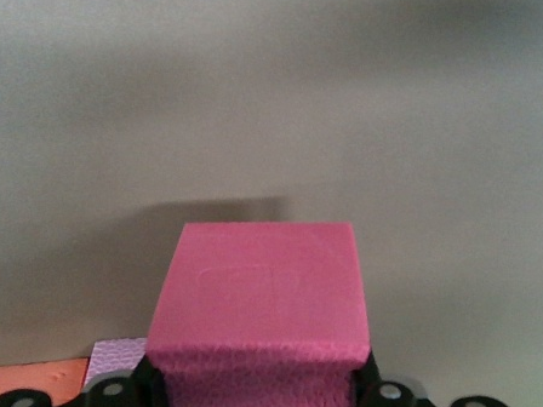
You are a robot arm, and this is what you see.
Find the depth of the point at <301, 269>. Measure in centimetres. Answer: 15.0cm
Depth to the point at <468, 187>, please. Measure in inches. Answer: 9.2in
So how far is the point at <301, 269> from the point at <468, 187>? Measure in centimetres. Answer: 12.6cm
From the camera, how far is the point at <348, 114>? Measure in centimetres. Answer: 20.6cm
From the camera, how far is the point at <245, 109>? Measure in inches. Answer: 7.8in
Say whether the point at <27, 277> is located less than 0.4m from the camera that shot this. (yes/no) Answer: yes
